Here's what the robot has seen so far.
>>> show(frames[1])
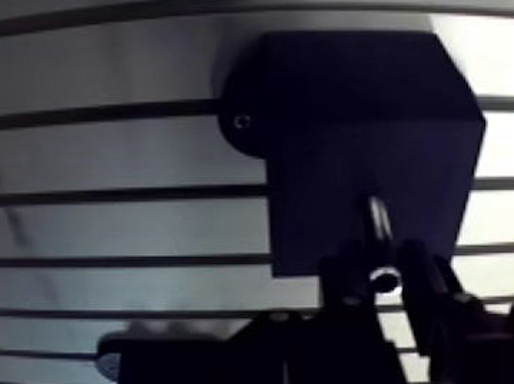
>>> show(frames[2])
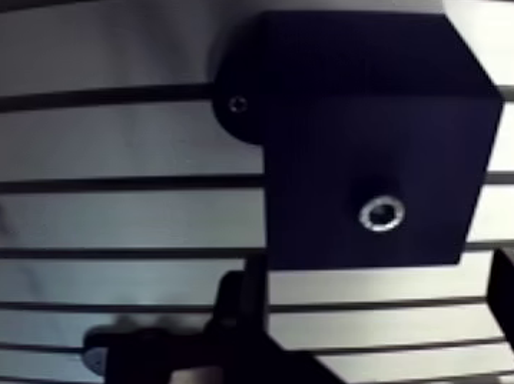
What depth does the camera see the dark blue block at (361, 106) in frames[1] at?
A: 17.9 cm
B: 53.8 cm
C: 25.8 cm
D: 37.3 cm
A

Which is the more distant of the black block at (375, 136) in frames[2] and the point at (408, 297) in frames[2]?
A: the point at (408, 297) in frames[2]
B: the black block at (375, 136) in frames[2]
A

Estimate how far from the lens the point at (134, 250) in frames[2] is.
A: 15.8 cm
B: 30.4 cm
B

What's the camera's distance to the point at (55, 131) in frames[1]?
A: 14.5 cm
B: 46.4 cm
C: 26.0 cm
C

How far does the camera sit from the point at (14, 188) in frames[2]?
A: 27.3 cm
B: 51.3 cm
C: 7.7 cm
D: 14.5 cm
A

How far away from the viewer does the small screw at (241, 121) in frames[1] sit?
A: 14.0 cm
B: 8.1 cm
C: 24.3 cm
C

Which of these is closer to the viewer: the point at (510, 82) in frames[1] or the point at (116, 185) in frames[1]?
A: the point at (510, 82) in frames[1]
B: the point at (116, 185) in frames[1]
A

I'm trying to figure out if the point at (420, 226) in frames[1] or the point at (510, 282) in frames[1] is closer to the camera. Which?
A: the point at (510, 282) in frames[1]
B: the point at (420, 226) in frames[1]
B

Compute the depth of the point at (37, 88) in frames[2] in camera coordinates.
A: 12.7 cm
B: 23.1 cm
B

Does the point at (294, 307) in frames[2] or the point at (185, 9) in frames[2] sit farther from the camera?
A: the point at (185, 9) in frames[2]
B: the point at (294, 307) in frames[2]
B

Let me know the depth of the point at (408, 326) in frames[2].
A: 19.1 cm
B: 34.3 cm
B

